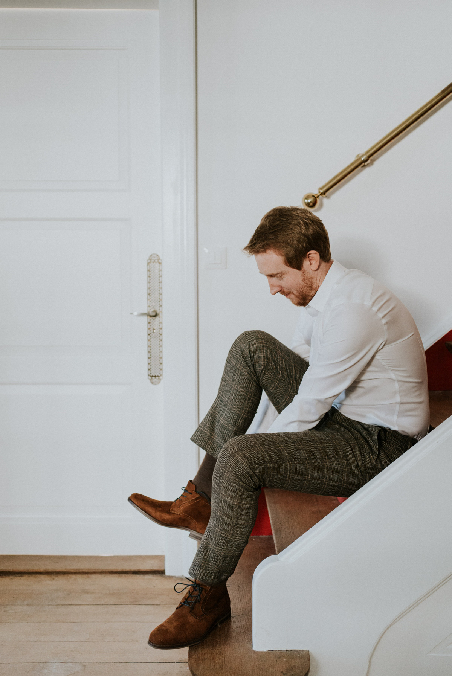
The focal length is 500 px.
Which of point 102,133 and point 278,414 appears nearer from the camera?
point 278,414

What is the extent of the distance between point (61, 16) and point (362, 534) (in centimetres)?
200

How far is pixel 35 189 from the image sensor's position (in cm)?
190

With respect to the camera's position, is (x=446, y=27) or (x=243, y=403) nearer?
(x=243, y=403)

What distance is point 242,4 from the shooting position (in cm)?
169

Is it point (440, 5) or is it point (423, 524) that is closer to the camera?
point (423, 524)

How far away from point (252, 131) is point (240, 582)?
142 centimetres

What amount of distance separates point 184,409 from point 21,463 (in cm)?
72

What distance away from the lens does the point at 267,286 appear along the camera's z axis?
178 cm

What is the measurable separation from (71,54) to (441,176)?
1.42 m

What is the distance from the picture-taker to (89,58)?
1.85 metres

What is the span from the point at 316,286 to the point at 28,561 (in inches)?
61.5

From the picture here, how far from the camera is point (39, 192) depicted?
74.8 inches

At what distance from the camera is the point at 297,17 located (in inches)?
66.6

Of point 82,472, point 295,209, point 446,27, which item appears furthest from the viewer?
point 82,472

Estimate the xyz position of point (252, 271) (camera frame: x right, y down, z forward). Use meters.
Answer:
(0.10, -0.24, 1.78)

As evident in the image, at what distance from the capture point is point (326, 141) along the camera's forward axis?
1720mm

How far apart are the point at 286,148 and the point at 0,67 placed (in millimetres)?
1125

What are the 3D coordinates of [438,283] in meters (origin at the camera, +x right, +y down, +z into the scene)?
(0.74, -0.19, 1.73)

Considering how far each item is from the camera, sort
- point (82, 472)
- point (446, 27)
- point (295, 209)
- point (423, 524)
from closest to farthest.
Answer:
point (423, 524) → point (295, 209) → point (446, 27) → point (82, 472)

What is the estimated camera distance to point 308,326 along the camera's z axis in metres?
1.51

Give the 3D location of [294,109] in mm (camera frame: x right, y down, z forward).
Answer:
(237, -794, 1718)

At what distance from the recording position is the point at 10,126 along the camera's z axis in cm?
188
